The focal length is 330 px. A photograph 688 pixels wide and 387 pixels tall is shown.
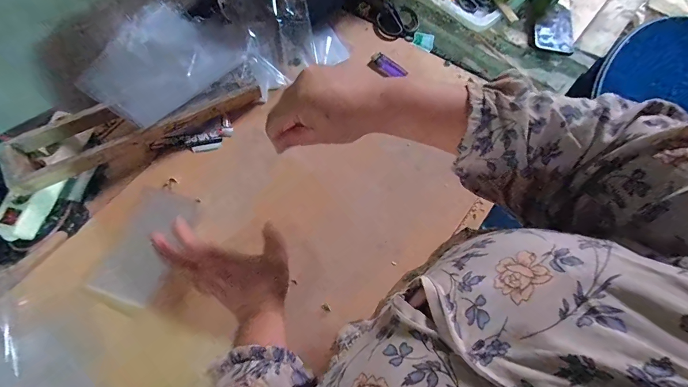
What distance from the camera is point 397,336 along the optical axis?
22.5 cm

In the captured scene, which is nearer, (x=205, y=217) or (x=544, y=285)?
(x=544, y=285)

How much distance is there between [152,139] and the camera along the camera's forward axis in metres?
0.599

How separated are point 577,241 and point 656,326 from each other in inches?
2.99

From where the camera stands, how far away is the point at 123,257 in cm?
54.6

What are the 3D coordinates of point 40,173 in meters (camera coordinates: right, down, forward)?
(-0.499, -0.033, 0.541)

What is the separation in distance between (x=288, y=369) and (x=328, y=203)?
292mm

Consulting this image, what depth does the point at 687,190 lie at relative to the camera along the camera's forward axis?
0.664 ft

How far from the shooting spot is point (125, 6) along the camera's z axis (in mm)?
592

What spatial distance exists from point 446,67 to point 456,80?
39 millimetres

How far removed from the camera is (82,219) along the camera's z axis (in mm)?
583

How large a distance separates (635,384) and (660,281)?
2.39 inches

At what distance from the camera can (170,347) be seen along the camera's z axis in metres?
0.502

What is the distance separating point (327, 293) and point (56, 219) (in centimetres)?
49.5

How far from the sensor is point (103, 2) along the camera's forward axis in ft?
1.859

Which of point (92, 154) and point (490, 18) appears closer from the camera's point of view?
point (92, 154)

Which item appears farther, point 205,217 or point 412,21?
point 412,21

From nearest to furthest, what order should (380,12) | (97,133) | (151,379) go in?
(151,379)
(97,133)
(380,12)

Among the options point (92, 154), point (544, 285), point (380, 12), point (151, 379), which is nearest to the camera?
point (544, 285)

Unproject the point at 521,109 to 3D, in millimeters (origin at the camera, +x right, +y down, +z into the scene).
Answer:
(141, -66, 261)

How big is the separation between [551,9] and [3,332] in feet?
3.617

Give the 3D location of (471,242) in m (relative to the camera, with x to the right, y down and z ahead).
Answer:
(0.106, 0.041, 0.274)

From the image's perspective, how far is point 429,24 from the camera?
713mm
